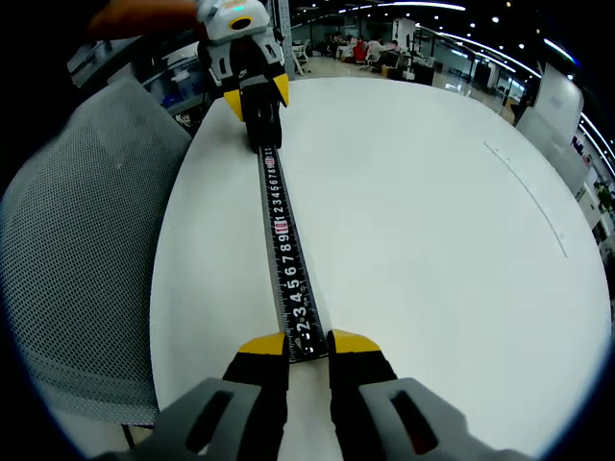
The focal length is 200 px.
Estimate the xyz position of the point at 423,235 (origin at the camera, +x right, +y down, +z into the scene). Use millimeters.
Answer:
(104, -2, 168)

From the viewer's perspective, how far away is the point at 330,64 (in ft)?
11.354

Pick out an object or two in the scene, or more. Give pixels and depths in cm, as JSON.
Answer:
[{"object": "black tape measure case", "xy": [261, 117], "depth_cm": 21.0}]

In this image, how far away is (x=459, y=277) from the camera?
0.143 metres

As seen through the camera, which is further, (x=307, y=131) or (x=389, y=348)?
(x=307, y=131)

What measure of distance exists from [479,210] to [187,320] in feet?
1.063

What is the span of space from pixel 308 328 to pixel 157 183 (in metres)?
0.274

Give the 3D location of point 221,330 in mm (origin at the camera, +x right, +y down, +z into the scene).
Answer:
(-67, 69, 130)

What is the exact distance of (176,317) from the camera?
13.4cm

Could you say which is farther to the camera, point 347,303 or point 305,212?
point 305,212

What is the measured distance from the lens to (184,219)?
0.192 metres

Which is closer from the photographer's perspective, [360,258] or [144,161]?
[360,258]

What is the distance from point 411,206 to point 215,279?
197 mm

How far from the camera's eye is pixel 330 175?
21.6 cm

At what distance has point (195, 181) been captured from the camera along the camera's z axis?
0.228m

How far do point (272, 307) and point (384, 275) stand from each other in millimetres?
89

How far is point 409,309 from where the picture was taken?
0.133 m

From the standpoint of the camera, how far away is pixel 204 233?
18.0cm
